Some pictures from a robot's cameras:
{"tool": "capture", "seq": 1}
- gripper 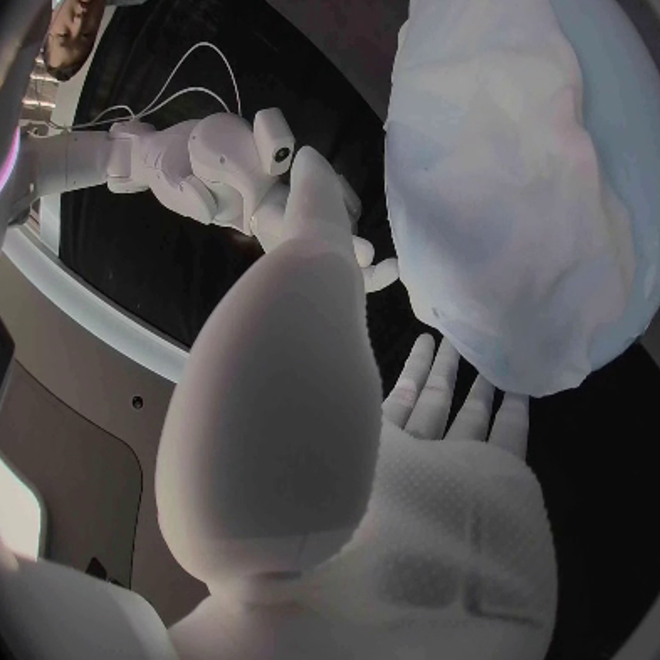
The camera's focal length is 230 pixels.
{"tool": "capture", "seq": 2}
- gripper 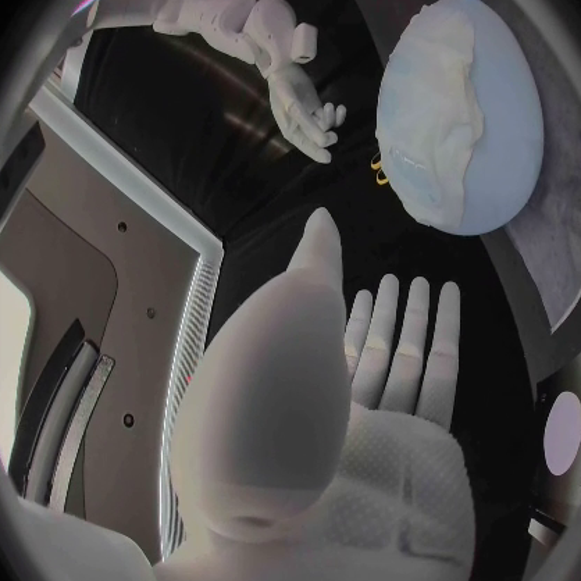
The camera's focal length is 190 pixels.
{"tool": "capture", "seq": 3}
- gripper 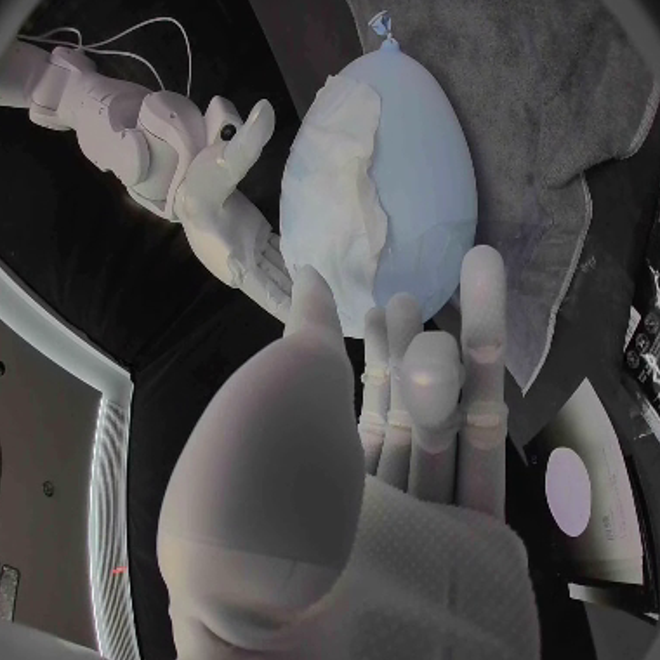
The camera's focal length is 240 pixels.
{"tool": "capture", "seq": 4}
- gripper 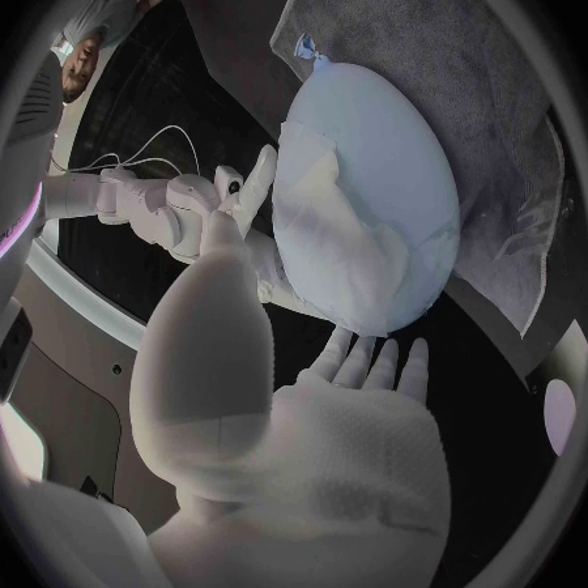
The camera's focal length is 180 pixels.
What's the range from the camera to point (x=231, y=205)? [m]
0.17
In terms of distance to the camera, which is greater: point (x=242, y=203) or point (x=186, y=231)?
point (x=186, y=231)
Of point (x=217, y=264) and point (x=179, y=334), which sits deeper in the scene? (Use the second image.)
point (x=217, y=264)
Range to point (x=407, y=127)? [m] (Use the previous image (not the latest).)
0.12
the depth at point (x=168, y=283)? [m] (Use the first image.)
1.23
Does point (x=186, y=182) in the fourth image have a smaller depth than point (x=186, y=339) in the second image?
yes
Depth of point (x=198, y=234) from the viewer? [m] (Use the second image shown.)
1.44
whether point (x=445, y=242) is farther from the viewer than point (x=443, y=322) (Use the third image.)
no
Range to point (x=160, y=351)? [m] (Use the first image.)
1.45
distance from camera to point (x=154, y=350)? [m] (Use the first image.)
1.41
